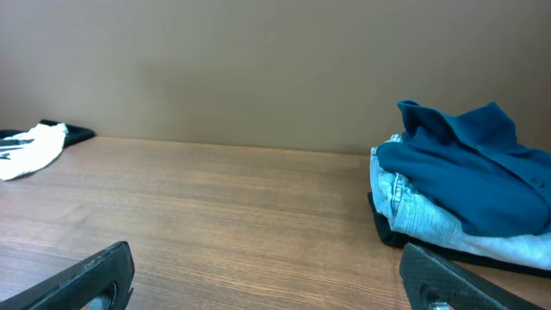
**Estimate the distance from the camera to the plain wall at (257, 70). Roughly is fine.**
22 inches

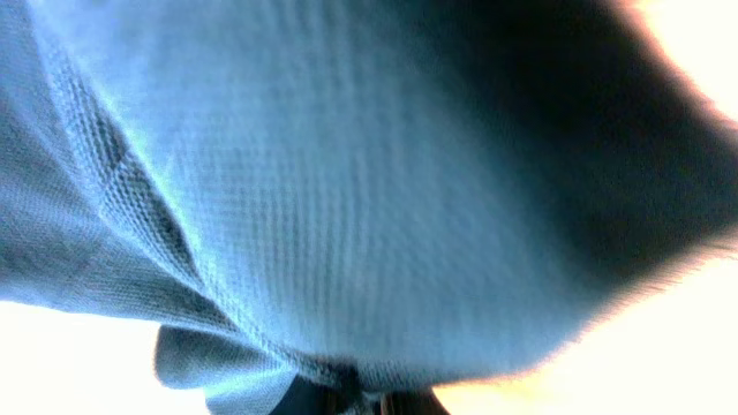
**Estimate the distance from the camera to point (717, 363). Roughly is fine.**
3 inches

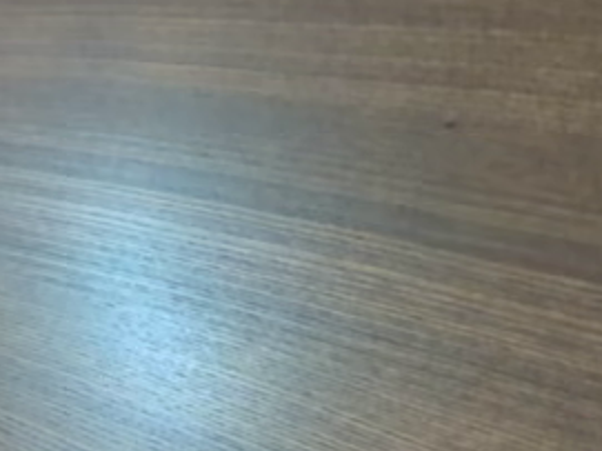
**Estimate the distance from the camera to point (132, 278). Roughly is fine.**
12 inches

